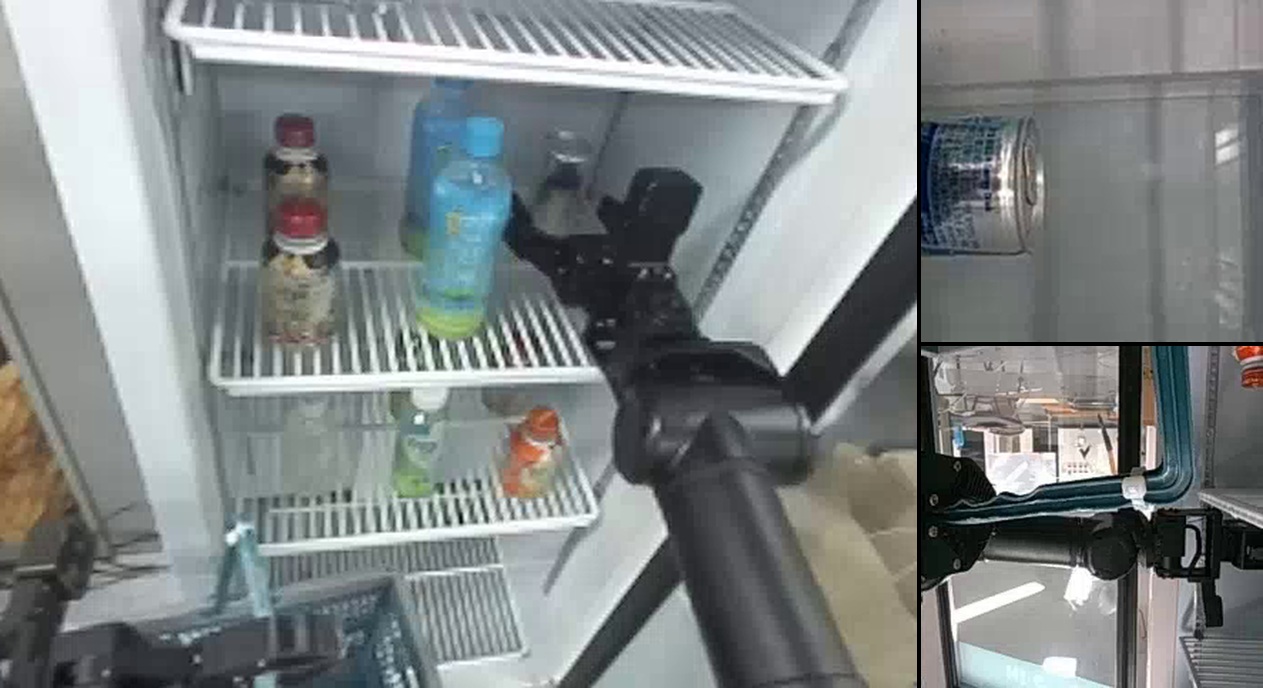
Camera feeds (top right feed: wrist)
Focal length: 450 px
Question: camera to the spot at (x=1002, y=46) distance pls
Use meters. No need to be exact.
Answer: 0.31

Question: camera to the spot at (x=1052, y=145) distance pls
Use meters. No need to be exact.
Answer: 0.32

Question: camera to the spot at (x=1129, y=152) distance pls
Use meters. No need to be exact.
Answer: 0.32

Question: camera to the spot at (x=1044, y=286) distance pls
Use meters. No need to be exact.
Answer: 0.31

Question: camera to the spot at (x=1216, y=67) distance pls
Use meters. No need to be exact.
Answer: 0.31

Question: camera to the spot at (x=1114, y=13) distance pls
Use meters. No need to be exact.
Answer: 0.31

